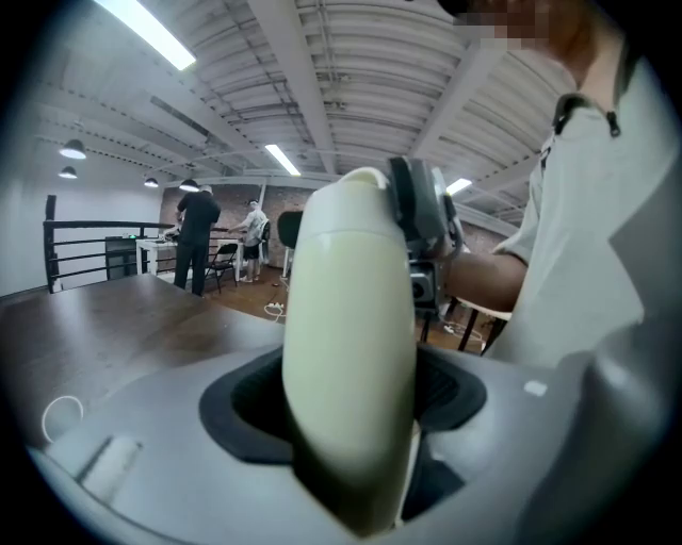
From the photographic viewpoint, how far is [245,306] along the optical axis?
1.852 meters

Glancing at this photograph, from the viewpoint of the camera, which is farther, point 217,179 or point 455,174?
point 217,179

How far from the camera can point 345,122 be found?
187.7cm

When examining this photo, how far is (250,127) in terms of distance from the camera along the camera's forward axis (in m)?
1.992

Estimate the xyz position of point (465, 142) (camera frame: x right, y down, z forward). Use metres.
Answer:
(1.746, -1.741, 1.577)

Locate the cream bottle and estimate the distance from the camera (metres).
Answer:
(353, 320), 0.066 metres

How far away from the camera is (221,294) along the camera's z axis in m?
1.963

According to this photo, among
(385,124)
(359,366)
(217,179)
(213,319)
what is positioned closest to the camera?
(359,366)

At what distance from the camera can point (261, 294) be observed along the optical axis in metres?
2.309

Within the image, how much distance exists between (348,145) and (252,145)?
1971 mm

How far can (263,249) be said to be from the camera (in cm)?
264.2

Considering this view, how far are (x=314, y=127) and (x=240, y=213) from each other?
2980 millimetres

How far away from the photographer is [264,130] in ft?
6.954

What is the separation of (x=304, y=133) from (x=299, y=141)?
10.26 inches

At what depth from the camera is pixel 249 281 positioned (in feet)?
8.889

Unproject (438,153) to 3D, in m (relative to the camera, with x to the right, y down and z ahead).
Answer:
(1.595, -1.834, 2.077)

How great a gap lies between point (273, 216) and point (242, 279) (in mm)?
1793

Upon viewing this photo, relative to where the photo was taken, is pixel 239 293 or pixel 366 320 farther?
pixel 239 293
